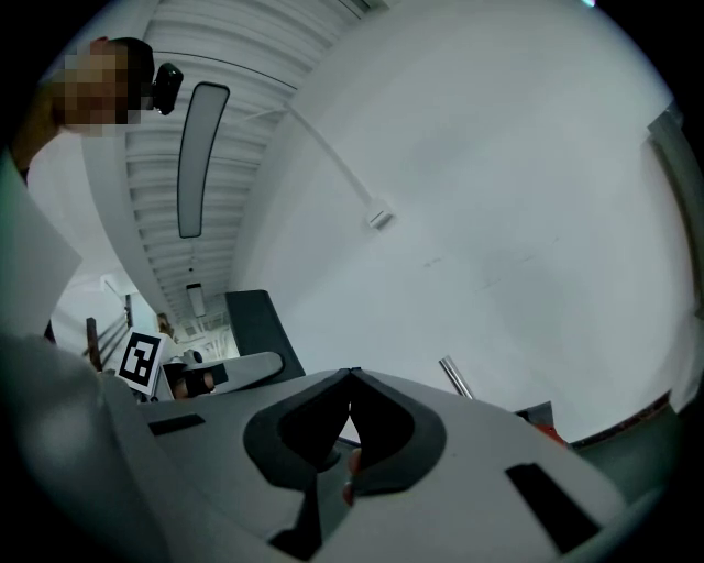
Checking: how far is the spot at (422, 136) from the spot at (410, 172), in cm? 14.1 centimetres
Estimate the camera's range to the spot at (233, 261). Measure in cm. 204.9 centimetres
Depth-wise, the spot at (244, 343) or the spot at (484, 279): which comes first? The spot at (244, 343)
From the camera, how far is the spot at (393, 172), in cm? 54.3 centimetres
